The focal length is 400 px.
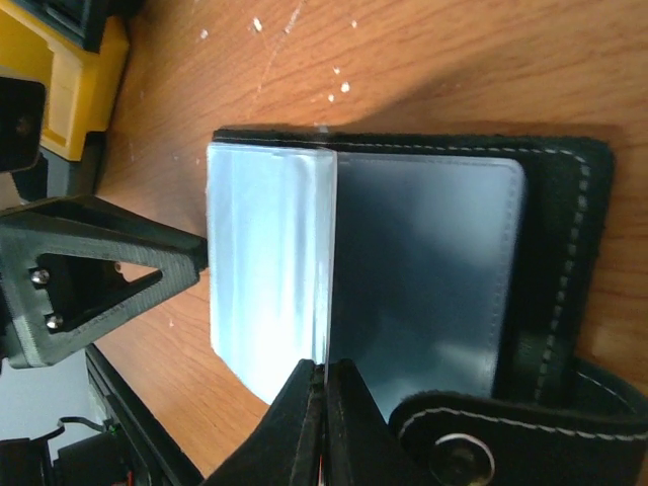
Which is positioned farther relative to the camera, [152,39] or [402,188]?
[152,39]

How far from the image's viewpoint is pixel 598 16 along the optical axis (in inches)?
2.67

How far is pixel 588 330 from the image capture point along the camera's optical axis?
74 millimetres

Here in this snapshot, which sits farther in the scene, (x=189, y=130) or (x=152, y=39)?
(x=152, y=39)

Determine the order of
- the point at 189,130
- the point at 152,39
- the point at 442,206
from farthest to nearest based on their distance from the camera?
the point at 152,39
the point at 189,130
the point at 442,206

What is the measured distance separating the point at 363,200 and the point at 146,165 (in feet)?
0.72

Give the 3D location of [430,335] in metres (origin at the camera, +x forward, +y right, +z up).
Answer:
(0.092, 0.025, -0.022)

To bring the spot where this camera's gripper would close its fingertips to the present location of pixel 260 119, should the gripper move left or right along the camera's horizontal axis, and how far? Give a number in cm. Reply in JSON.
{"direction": "left", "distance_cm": 2.6}

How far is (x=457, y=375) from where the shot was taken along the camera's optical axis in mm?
88

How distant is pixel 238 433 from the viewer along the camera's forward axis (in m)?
0.21

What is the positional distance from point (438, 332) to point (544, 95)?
54 mm

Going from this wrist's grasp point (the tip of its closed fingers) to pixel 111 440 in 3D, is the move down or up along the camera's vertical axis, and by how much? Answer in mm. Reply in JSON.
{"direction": "down", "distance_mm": 174}

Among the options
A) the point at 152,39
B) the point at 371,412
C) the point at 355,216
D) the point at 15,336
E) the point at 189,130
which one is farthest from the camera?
the point at 152,39

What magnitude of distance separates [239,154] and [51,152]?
263mm

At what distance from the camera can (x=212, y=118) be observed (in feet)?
0.61

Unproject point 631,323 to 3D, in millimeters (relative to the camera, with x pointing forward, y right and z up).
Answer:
(69, 54, -15)

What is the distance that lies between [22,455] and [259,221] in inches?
15.36

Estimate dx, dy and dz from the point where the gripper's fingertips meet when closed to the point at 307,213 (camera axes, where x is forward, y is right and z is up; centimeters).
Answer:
(2.6, -0.6, 4.1)

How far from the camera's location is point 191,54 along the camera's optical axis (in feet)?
0.65

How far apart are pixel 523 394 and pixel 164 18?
0.808ft

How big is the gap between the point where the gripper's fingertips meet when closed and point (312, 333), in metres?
0.03

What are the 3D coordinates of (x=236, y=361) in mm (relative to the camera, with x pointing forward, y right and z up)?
(166, -37, -51)

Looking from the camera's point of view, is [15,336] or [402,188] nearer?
[402,188]

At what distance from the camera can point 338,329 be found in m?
0.12

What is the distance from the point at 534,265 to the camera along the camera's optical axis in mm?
75

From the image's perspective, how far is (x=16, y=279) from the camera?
0.524 ft
